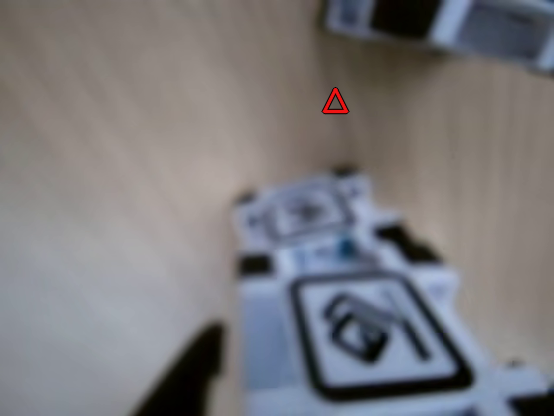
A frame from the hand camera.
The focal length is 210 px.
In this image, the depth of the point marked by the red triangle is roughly 102 millimeters.
